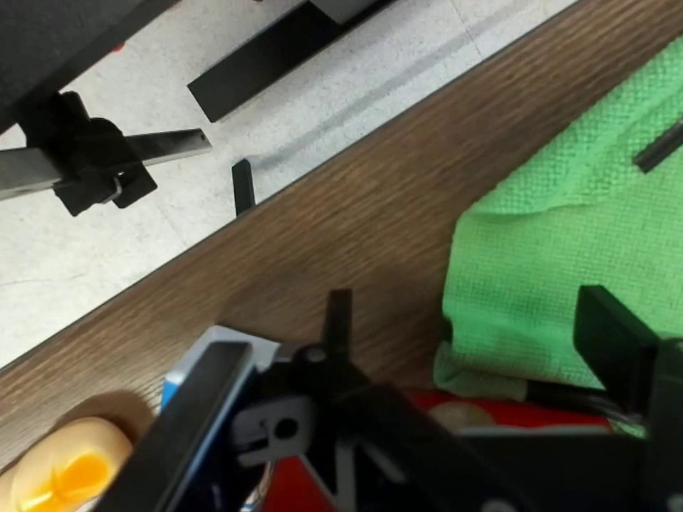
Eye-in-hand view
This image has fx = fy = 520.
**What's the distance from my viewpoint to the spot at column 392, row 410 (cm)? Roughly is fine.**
9cm

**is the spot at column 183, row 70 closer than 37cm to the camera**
no

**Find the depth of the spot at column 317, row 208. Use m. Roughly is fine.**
0.19m

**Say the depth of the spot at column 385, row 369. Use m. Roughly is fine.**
0.21m

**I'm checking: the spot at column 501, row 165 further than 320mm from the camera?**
no

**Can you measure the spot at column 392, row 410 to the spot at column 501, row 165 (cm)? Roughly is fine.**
11cm

